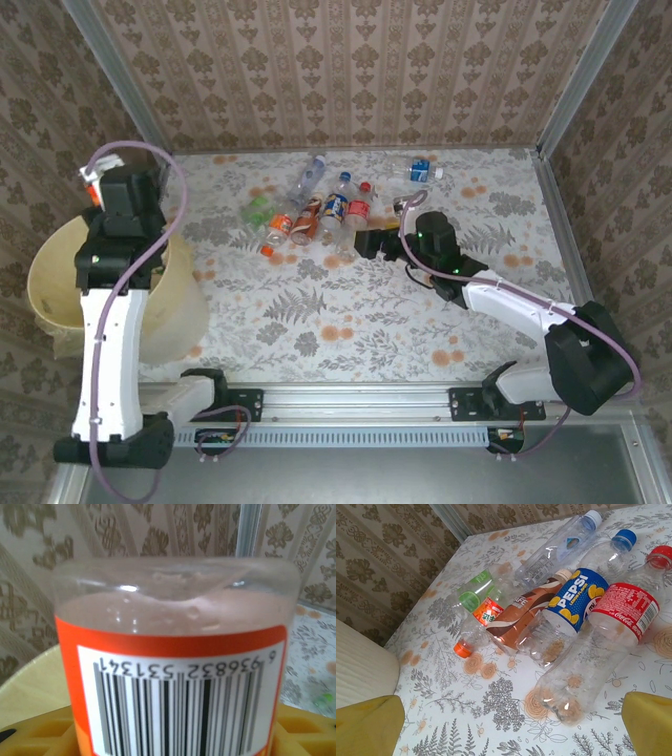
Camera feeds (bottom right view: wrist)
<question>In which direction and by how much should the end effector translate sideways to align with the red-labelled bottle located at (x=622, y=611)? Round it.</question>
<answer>Right: 0.12 m</answer>
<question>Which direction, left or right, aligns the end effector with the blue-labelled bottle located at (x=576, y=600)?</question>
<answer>Right</answer>
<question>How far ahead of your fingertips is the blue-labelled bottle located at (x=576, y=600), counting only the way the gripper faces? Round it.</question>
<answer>0.19 m</answer>
